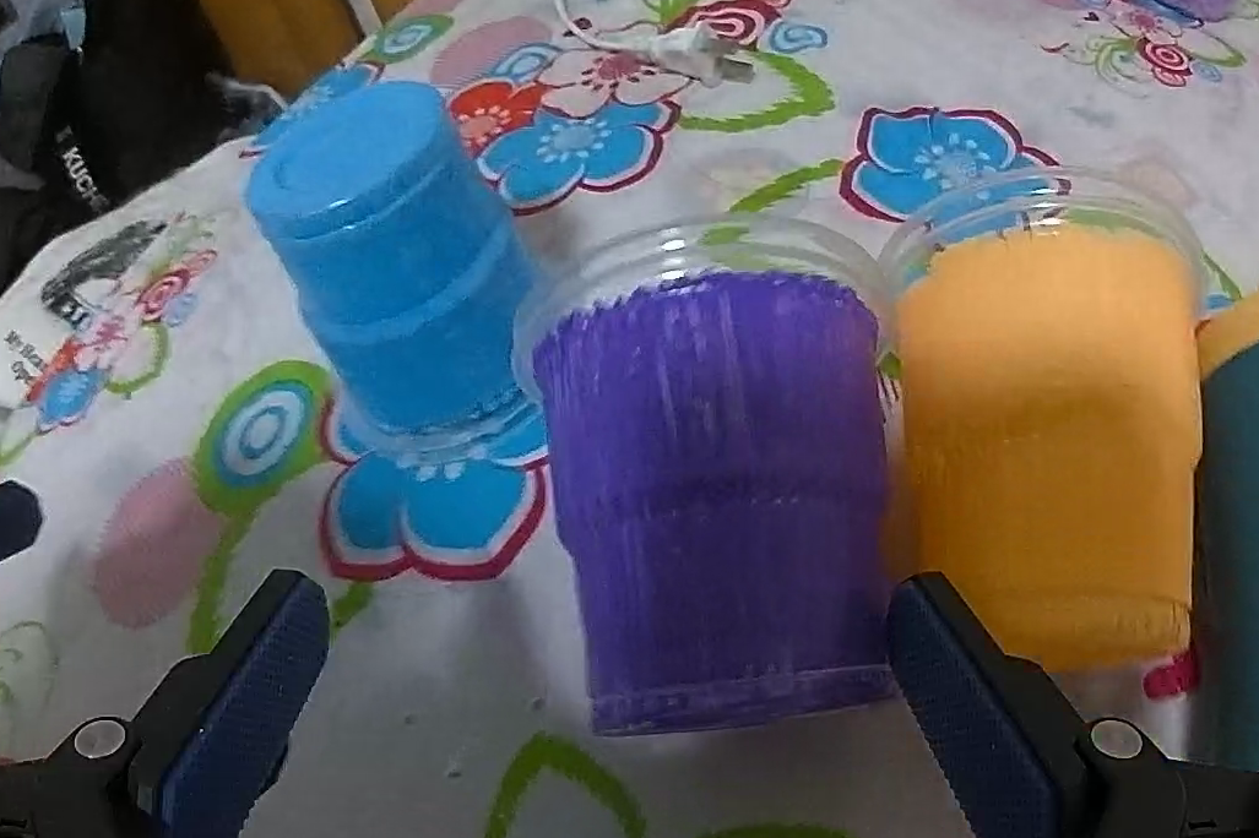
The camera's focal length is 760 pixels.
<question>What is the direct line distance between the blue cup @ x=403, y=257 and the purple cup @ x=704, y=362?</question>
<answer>It comes to 8 centimeters.</answer>
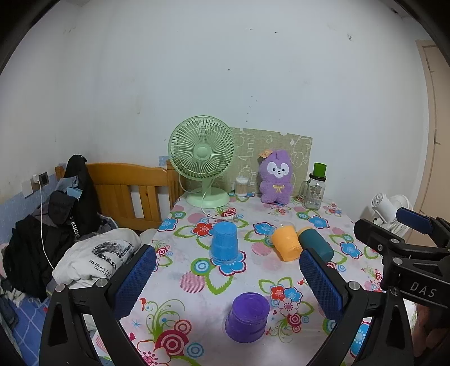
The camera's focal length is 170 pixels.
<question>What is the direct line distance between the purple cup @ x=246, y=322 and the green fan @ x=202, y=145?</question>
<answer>It comes to 46 centimeters.</answer>
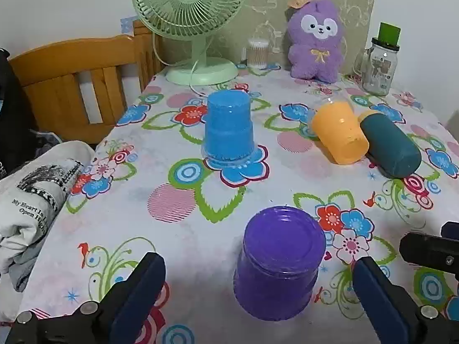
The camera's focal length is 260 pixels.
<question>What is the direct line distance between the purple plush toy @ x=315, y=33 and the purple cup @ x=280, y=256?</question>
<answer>It comes to 55 centimeters.</answer>
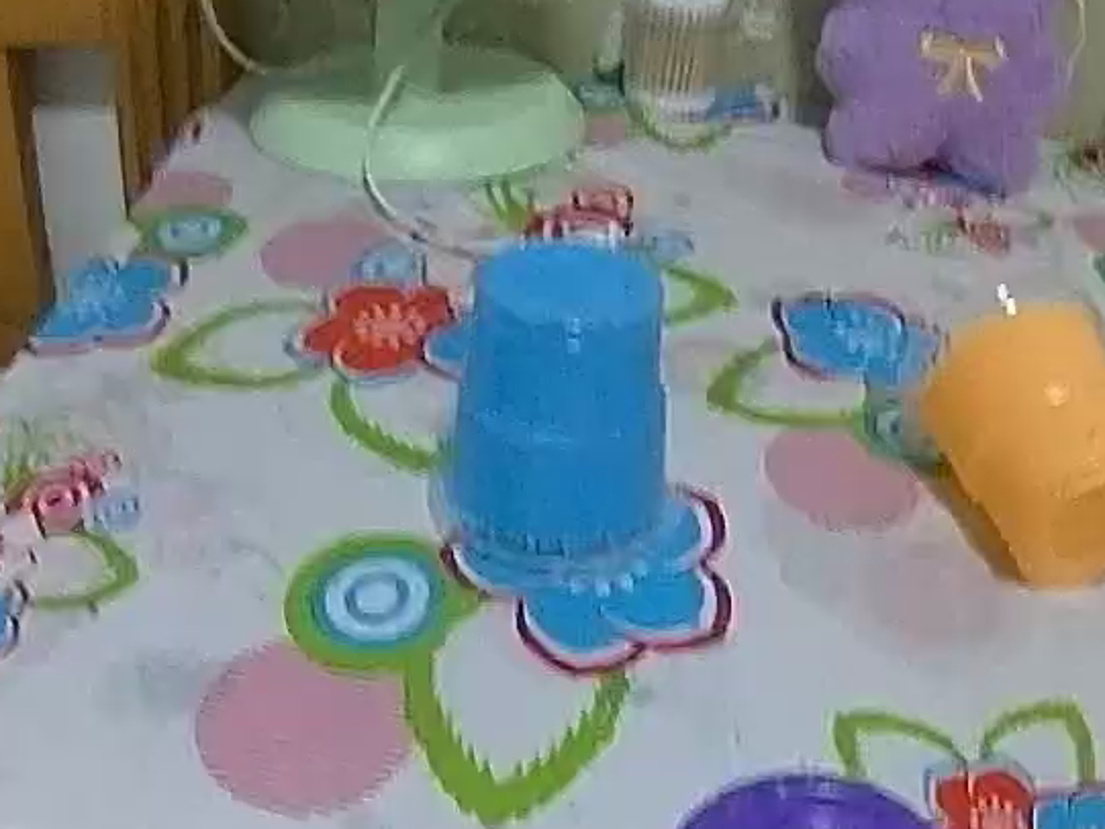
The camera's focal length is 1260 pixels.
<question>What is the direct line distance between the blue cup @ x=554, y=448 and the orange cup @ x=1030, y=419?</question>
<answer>It comes to 15 centimeters.</answer>
